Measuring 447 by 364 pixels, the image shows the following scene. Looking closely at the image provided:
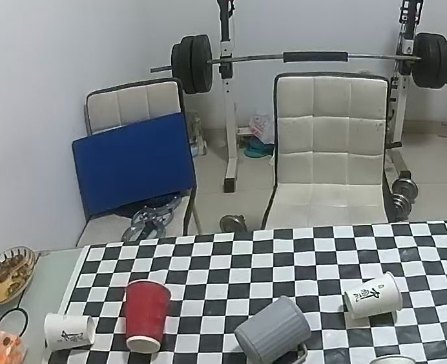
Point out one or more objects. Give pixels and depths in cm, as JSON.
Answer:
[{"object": "barbell rack", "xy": [313, 57], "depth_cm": 203.9}, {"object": "grey mug", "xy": [273, 333], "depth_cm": 58.6}, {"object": "red paper cup", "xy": [146, 306], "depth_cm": 67.8}, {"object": "white paper cup", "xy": [69, 331], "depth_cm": 68.0}]

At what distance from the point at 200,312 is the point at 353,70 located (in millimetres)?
2008

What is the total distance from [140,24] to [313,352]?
81.84 inches

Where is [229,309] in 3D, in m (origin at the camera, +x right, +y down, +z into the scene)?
(0.007, 0.237, 0.728)

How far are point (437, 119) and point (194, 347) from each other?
2.543 metres

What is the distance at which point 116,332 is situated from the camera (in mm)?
726

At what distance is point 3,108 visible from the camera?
1.054 m

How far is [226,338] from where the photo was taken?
2.216ft

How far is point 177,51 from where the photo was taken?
2050 millimetres

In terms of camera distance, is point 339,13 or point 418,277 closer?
point 418,277

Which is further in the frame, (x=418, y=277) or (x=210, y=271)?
(x=210, y=271)

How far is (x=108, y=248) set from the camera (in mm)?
927

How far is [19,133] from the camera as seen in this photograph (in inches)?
44.59

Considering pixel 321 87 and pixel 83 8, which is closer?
pixel 321 87

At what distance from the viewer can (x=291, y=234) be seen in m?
0.868

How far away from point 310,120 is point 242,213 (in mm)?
812

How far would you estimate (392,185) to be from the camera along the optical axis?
2010mm

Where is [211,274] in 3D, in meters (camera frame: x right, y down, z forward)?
(-0.027, 0.187, 0.808)
